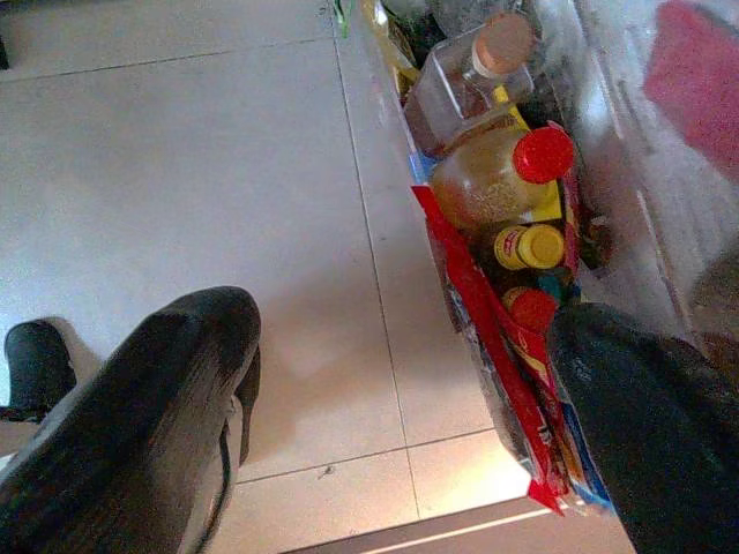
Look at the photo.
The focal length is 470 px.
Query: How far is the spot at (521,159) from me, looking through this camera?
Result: Roughly 12.1 inches.
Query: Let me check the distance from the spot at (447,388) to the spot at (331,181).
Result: Roughly 13.6 inches.
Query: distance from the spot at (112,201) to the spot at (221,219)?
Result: Roughly 5.7 inches.
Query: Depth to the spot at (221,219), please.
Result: Roughly 25.6 inches.
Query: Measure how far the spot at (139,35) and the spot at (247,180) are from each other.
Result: Roughly 9.3 inches.
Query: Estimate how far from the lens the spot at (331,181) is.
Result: Roughly 26.1 inches.
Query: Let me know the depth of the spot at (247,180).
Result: Roughly 25.6 inches.
